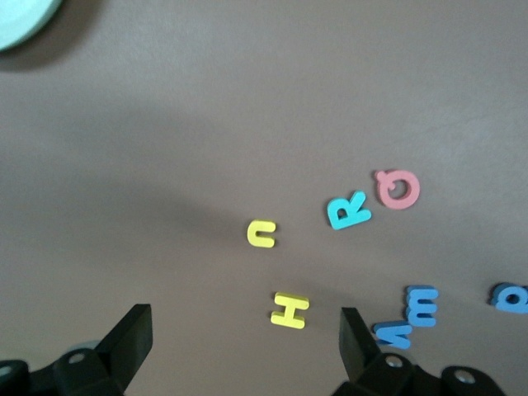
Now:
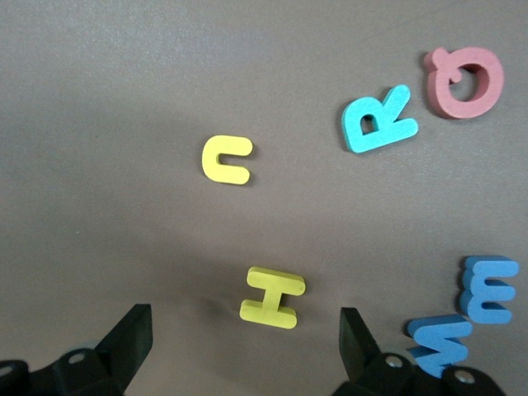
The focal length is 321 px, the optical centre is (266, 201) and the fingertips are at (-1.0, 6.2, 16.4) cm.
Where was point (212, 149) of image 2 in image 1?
[252, 229]
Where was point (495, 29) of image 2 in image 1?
[414, 158]
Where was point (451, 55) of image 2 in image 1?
[388, 175]
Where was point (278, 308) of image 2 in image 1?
[293, 316]
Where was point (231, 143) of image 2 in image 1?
[263, 225]
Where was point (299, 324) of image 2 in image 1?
[306, 326]
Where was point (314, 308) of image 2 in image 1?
[315, 316]
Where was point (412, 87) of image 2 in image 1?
[367, 192]
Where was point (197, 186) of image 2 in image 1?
[243, 249]
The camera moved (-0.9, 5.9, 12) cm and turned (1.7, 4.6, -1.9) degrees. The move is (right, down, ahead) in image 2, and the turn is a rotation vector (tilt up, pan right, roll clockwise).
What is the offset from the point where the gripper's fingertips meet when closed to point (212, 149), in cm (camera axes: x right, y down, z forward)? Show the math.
Same point in image 1: (252, 229)
Lens distortion: small
Without the rotation = (252, 229) rotated by (-1.7, -4.6, 1.9) degrees = (225, 238)
Shift in y = 238 - 149 = 89 px
Pixels from centre = 238 - 201 = 37 px
Depth = (focal length * move down - pixels from centre * move ahead) / shift = (321 * 5.9 - 37 * 12) / 89 = (1893.9 - 444) / 89 = 1449.9 / 89 = 16.3 cm
Right of the camera = (x - centre x) * depth / focal length = (212 - 266) * 16.3 / 321 = -2.7 cm
Down from the camera = (y - centre y) * depth / focal length = (149 - 201) * 16.3 / 321 = -2.6 cm
From the fingertips = (right, down, depth) - fingertips = (-2.7, -2.6, 16.3) - (-1.0, 6.2, 16.4) = (-1.7, -8.8, -0.1) cm
Between the fingers? no
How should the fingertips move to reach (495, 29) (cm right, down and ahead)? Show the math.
Same point in image 1: (414, 158)
Lens distortion: small
Without the rotation = (414, 158) rotated by (-1.7, -4.6, 1.9) degrees = (385, 173)
Shift in y = 173 - 29 = 144 px
Pixels from centre = 173 - 201 = -28 px
Depth = (focal length * move down - pixels from centre * move ahead) / shift = (321 * 5.9 - (-28) * 12) / 144 = (1893.9 - (-336)) / 144 = 2229.9 / 144 = 15.5 cm
Right of the camera ~ 11.2 cm
Down from the camera ~ -8.4 cm
From the fingertips = (right, down, depth) - fingertips = (11.2, -8.4, 15.5) - (-1.0, 6.2, 16.4) = (12.2, -14.6, -0.9) cm
Between the fingers? no
